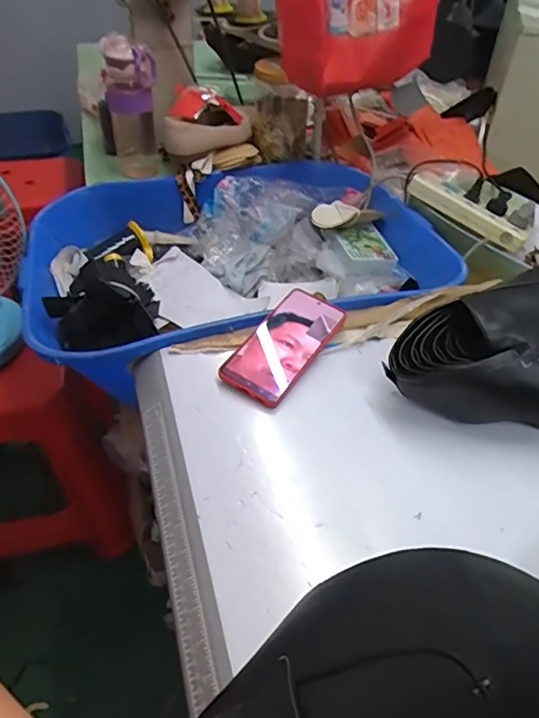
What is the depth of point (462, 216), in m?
0.871
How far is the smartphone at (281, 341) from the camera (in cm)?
63.2
